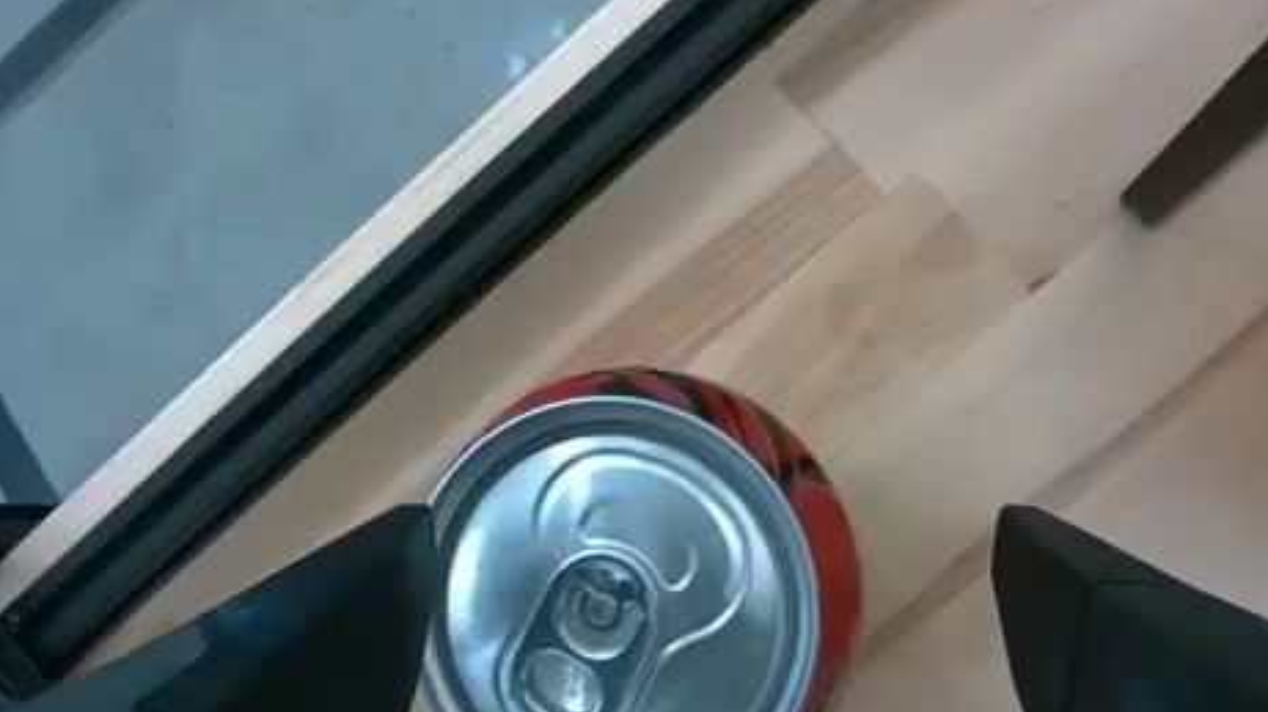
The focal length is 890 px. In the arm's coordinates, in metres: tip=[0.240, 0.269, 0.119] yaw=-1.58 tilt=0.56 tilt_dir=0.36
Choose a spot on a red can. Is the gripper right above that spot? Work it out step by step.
Red can: pixel (614, 617)
Where the gripper would land: (704, 545)
Error right in the image ≈ -0.012 m
Error up in the image ≈ -0.008 m
Image right, in the arm's axes = (cos(yaw), sin(yaw)) = (cos(-1.58), sin(-1.58)) = (-0.009, -1.000)
Image up, in the arm's axes = (-sin(yaw), cos(yaw)) = (1.000, -0.009)
Move = error right × image right + error up × image up = -0.012 × (-0.009, -1.000) + (-0.008) × (1.000, -0.009) = (-0.008, 0.012) m
Target = tip + move = (0.240, 0.269) + (-0.008, 0.012) = (0.232, 0.281) m
Distance to move = √((-0.008)² + 0.012²) = 0.014 m
Lined up (within 0.02 m)? 0.014 < 0.02, so yes
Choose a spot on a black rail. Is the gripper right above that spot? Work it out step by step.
Black rail: pixel (422, 246)
Where the gripper would land: (704, 545)
Error right in the image ≈ -0.090 m
Error up in the image ≈ 0.081 m
Image right, in the arm's axes = (cos(yaw), sin(yaw)) = (cos(-1.58), sin(-1.58)) = (-0.009, -1.000)
Image up, in the arm's axes = (-sin(yaw), cos(yaw)) = (1.000, -0.009)
Move = error right × image right + error up × image up = -0.090 × (-0.009, -1.000) + 0.081 × (1.000, -0.009) = (0.082, 0.089) m
Target = tip + move = (0.240, 0.269) + (0.082, 0.089) = (0.322, 0.358) m
Distance to move = √(0.082² + 0.089²) = 0.121 m
Lined up (within 0.02 m)? 0.121 ≥ 0.02, so no
